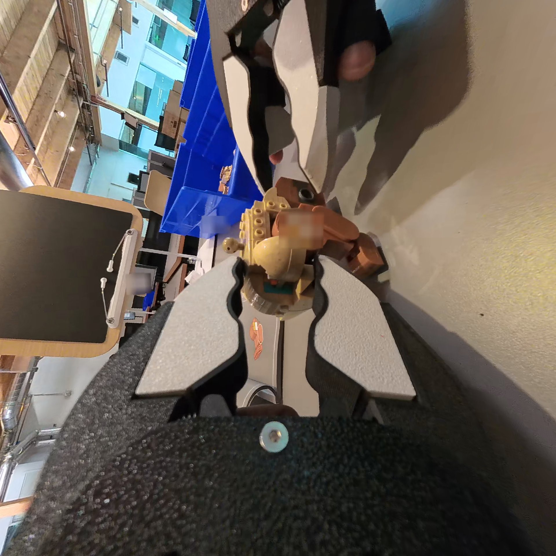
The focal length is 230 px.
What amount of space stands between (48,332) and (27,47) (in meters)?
6.405

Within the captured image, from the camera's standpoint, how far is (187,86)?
0.565 meters

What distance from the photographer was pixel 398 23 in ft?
0.555

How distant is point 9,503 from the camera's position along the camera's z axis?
393.6 cm

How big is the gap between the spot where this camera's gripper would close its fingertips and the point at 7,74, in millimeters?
6425

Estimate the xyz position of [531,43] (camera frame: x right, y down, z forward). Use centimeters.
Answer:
(11.1, -10.2, 10.2)

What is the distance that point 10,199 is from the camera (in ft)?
1.556

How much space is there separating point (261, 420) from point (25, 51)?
680.1 centimetres

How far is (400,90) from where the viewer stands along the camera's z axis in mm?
158

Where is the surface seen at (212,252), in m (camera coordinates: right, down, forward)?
(-0.139, -0.055, 0.498)

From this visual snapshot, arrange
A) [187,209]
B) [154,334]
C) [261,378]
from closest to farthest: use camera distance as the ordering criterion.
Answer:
1. [154,334]
2. [261,378]
3. [187,209]

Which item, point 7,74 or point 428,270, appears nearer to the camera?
point 428,270

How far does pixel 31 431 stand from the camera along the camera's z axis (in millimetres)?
4998

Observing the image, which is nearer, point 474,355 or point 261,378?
point 474,355

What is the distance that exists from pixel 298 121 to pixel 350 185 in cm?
6.7

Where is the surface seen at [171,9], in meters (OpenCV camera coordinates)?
(-2.193, -5.542, 4.808)

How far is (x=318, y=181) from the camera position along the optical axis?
152 millimetres

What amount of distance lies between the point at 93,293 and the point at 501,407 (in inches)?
24.23

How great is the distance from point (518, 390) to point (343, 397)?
0.247 ft

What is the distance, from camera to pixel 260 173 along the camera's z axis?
0.184 meters

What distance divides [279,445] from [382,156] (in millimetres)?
178

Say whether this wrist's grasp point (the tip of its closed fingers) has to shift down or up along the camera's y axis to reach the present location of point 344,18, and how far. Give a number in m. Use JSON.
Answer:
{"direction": "up", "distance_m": 0.118}

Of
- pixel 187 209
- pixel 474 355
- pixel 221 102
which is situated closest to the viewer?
pixel 474 355

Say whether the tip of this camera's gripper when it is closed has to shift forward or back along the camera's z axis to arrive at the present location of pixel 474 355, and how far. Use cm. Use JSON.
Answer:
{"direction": "back", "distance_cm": 4.3}

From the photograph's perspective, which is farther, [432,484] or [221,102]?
[221,102]

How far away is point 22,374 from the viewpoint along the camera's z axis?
464.2cm

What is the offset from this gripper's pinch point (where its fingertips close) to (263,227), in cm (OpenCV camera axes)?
(-0.8, -1.9, -0.6)
